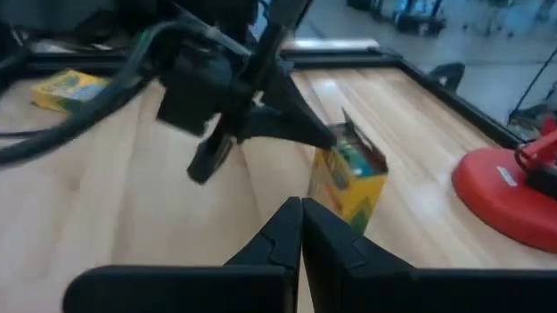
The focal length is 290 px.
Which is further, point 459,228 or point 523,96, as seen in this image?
point 523,96

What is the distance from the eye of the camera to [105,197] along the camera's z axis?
0.973ft

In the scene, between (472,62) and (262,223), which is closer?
(262,223)

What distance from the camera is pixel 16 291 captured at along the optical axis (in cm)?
21.8

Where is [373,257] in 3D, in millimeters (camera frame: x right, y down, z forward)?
(21, 22, 63)

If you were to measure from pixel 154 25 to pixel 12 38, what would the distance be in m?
0.429

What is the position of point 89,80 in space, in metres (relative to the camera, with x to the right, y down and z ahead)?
(-0.288, -0.116, 0.436)

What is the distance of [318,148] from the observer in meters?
0.271

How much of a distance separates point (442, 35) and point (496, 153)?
14.622 ft

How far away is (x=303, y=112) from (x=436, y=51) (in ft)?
13.015

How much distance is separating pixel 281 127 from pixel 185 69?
9.4cm

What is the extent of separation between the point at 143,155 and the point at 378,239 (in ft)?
0.935

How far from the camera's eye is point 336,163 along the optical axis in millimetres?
239

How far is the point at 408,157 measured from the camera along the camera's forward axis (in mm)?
395

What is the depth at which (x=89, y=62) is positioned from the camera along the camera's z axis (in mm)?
507

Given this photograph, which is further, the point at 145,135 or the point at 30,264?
the point at 145,135

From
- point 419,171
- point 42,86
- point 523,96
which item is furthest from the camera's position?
point 523,96

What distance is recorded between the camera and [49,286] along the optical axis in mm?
223

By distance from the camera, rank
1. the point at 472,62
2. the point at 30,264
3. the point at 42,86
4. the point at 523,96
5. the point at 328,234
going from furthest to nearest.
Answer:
the point at 472,62 → the point at 523,96 → the point at 42,86 → the point at 30,264 → the point at 328,234

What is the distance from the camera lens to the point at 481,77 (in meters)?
2.968

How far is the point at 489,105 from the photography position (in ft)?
8.092

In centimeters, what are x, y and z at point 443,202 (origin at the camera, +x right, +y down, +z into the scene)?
(19.0, 5.3, 33.1)
